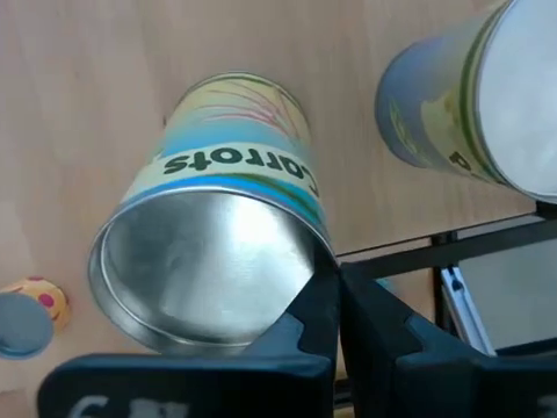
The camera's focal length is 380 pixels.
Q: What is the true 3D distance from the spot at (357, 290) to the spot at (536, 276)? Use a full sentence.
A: The distance from the spot at (357, 290) to the spot at (536, 276) is 420 mm.
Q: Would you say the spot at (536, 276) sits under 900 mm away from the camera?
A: Yep
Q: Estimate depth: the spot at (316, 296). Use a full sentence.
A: The spot at (316, 296) appears at a camera distance of 79 mm.
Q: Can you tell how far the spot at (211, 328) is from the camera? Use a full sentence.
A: The spot at (211, 328) has a depth from the camera of 126 mm.
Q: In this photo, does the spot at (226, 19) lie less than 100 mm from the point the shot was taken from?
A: Nope
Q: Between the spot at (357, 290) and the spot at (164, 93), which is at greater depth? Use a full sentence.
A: Of the spot at (357, 290) and the spot at (164, 93), the camera is farther from the spot at (164, 93).
